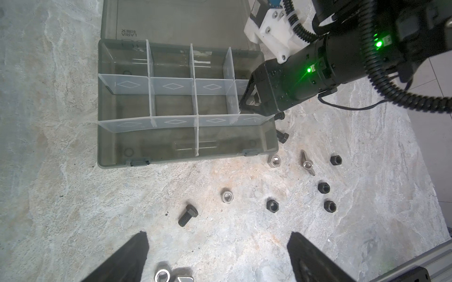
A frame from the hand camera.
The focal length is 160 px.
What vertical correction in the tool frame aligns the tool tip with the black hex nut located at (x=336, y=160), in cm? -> Move 10.5 cm down.
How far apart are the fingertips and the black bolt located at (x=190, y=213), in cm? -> About 18.9 cm.
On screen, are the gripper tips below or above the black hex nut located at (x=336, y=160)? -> The gripper tips appear below the black hex nut located at (x=336, y=160) in the picture.
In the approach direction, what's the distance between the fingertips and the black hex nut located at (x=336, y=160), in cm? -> 26.6 cm or so.
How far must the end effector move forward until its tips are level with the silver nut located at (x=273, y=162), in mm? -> Estimated 232 mm.
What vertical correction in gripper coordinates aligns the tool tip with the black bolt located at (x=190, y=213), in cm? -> Move 12.5 cm down.
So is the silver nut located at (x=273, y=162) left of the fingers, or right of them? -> I'm going with right.
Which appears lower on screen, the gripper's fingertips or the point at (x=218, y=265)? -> In the image, the point at (x=218, y=265) appears lower than the gripper's fingertips.
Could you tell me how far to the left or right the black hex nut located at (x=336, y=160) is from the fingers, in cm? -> Approximately 29.0 cm to the right.
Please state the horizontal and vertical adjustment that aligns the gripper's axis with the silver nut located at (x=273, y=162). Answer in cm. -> Shift 12.3 cm to the right and 8.9 cm down.
